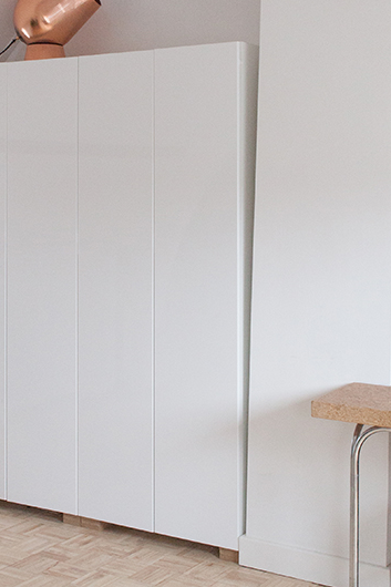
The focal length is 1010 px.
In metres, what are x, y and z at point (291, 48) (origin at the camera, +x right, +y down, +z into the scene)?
(0.36, -0.91, 3.66)

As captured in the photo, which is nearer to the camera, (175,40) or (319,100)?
(319,100)

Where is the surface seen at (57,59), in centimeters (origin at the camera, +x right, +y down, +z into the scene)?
(-60, -102, 428)

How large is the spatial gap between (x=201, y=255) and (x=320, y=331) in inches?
22.1

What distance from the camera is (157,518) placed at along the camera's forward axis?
13.6 ft

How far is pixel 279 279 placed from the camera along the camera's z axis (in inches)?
149

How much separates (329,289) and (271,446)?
2.13 ft

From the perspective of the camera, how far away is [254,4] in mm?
4405

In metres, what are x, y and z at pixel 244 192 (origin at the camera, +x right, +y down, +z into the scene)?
(0.19, -0.39, 3.84)

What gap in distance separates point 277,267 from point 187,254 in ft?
1.26

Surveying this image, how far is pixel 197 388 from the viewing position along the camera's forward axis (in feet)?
13.1

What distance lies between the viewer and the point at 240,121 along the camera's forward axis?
12.4 feet

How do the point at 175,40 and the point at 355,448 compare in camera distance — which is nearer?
the point at 355,448

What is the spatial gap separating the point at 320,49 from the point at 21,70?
1.44 meters

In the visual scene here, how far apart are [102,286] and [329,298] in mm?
1013

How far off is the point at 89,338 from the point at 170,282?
19.1 inches

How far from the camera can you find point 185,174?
393cm

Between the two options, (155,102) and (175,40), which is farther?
(175,40)

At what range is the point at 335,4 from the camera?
3.55 m

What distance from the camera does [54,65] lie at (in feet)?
13.9

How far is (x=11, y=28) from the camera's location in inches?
195
